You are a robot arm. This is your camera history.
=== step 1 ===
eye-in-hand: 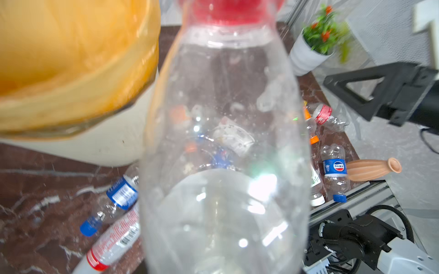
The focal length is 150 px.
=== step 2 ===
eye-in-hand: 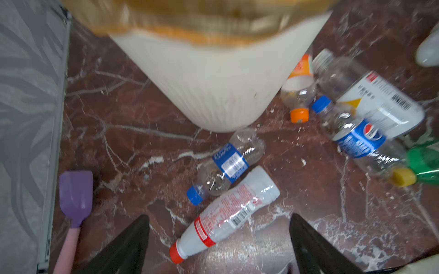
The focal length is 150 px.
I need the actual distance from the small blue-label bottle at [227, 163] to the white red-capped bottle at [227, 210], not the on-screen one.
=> ~68 millimetres.
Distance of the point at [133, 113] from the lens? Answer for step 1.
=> ~209 millimetres.
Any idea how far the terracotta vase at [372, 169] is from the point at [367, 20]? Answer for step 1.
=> ~391 millimetres.
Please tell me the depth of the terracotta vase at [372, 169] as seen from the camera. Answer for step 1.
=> ~439 millimetres.
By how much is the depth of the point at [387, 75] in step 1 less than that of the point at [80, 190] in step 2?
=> 116 millimetres.
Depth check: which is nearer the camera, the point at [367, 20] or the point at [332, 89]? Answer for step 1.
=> The point at [332, 89].
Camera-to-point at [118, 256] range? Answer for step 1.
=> ~297 millimetres.
